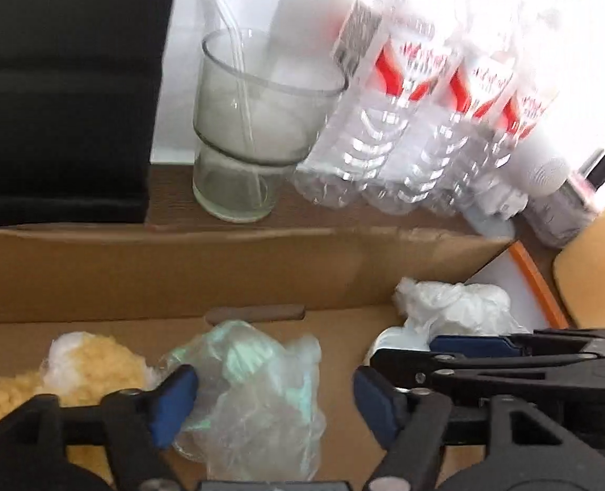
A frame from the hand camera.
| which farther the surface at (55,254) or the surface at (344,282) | The surface at (344,282). |
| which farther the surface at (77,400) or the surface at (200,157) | The surface at (200,157). |
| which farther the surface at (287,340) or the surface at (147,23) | The surface at (287,340). |
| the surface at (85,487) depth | 5 cm. |
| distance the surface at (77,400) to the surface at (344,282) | 15 cm. |
